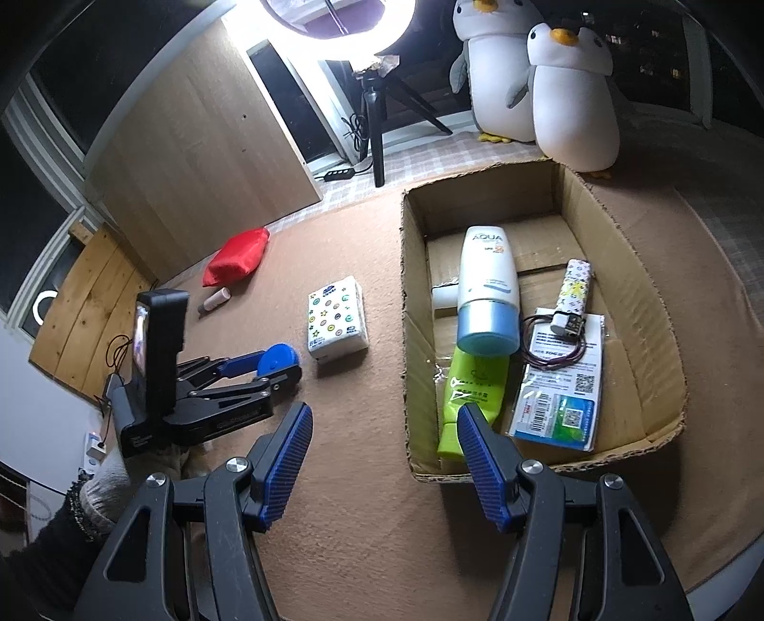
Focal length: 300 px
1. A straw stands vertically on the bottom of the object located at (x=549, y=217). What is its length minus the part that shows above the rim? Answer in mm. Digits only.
58
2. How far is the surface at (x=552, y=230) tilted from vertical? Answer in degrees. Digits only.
88
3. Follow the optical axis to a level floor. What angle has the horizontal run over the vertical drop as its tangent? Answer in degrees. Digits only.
42
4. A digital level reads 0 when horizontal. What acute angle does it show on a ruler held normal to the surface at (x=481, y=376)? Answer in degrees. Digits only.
78
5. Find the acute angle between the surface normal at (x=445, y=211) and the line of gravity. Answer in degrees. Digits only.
83
